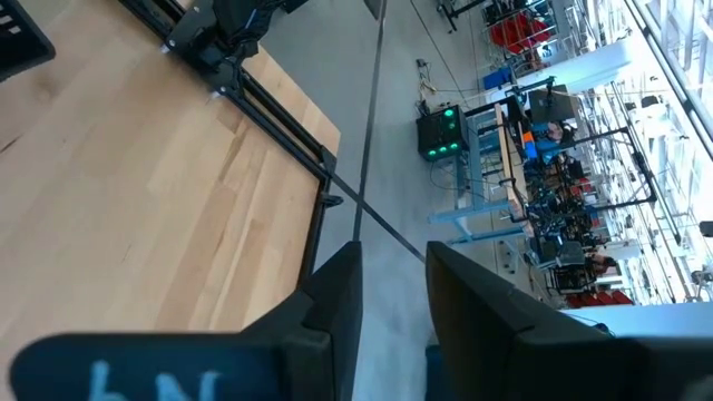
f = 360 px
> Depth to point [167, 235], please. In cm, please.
It's about 52.7 cm away.
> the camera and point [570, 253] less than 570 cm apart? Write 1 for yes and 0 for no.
1
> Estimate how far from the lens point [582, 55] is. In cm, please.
About 516.0 cm from the camera.
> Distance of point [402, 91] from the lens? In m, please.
The camera is 4.112 m from point [402, 91].
